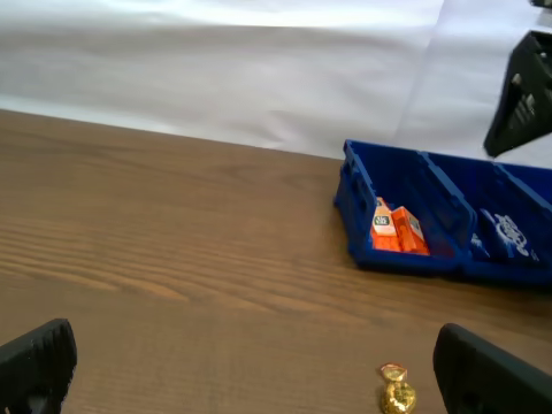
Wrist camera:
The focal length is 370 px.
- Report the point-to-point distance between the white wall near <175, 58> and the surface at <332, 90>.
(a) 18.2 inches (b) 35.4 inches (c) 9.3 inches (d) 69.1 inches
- c
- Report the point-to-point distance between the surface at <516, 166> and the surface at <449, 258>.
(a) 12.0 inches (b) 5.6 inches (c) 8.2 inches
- c
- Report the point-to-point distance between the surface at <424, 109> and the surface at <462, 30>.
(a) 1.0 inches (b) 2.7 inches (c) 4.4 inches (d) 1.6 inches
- c
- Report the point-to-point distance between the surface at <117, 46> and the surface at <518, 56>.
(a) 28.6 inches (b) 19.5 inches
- b
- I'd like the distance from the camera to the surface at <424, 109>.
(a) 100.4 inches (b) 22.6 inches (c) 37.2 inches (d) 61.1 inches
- b
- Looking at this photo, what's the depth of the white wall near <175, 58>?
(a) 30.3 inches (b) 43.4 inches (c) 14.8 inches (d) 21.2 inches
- d
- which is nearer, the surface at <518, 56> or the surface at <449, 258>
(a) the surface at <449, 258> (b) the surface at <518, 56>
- b
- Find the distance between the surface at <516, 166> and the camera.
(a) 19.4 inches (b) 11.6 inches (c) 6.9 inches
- a
